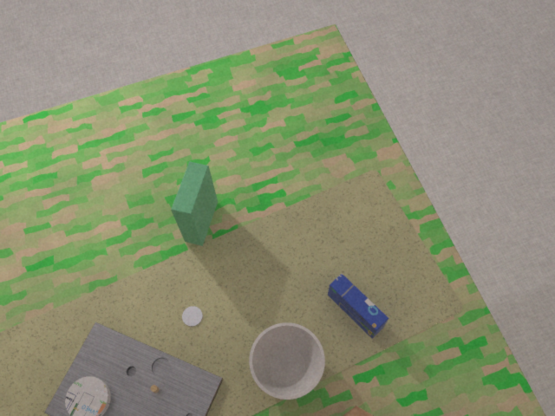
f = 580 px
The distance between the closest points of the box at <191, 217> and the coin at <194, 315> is 79 millimetres.
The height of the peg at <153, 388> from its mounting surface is 11 millimetres.
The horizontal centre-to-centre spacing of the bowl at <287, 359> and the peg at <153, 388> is 150 millimetres.
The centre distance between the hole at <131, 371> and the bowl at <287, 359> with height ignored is 178 millimetres.
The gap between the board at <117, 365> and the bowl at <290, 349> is 41 millimetres.
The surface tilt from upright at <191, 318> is 90°.
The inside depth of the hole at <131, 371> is 8 millimetres.
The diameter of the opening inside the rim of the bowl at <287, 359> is 76 millimetres.
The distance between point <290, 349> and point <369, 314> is 103 millimetres.
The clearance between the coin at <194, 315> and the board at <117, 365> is 40 millimetres.
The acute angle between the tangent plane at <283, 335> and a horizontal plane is 64°.
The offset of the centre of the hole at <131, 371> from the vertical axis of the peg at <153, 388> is 36 millimetres.
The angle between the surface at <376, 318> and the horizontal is 0°.
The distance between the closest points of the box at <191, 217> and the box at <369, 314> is 169 millimetres.
